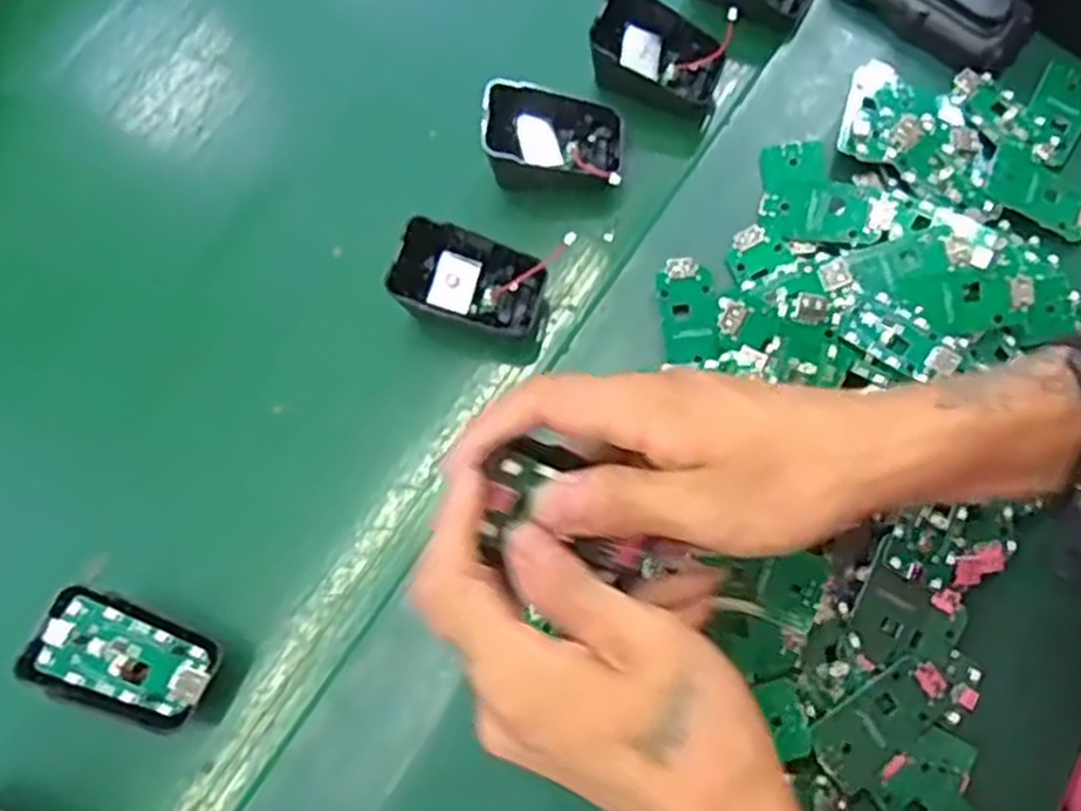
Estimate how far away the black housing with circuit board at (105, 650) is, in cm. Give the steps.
Endpoints: (38, 625), (205, 698)
True size ≈ 7.7 cm
Apparent size = √((205 − 38)² + (698 − 625)²) = 182 px
Focal length ≈ 890 px
Distance = focal length × true size ÷ apparent size = 890 × 7.7 ÷ 182 = 37.7 cm
